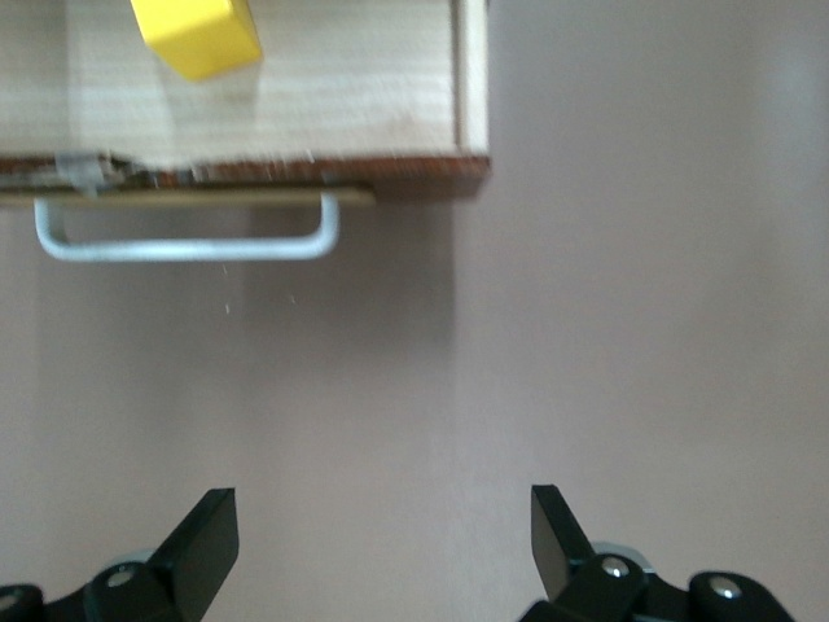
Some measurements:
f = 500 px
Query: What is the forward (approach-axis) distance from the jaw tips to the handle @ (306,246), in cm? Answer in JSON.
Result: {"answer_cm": 10.8}
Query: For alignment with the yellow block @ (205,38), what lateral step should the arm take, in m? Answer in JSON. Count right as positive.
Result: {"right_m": -0.100}
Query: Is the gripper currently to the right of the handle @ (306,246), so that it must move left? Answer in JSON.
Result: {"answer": true}
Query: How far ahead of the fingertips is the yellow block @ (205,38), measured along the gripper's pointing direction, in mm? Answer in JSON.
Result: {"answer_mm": 123}
